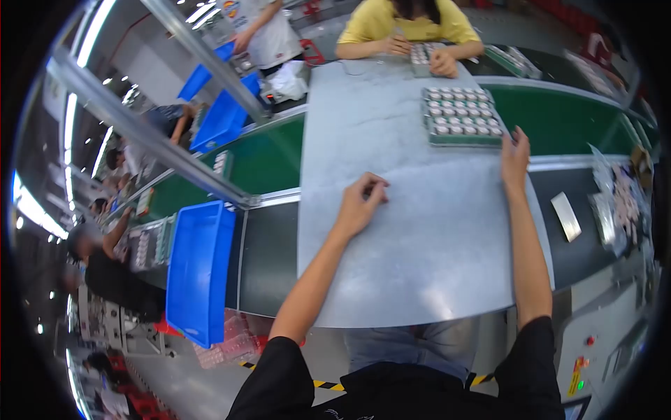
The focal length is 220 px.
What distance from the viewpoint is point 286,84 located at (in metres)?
0.669

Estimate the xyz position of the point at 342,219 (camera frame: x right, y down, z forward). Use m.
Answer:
(0.001, 0.016, 0.398)

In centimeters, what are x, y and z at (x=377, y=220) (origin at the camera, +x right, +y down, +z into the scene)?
(7.1, 2.0, 42.9)

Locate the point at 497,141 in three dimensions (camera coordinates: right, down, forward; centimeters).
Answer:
(35.7, -15.8, 37.8)

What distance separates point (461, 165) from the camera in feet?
1.347

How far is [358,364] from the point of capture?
0.457m

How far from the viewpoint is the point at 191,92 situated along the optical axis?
71.2cm

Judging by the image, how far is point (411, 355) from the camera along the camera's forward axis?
433mm

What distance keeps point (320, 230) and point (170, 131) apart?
1594 millimetres

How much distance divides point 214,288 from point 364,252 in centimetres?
41.3

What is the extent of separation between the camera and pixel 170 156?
0.375 meters

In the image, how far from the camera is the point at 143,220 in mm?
1018

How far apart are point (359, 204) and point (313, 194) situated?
0.157m

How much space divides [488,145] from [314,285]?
0.477 metres

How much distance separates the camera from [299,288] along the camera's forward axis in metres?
0.369

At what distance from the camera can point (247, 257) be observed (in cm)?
54.6
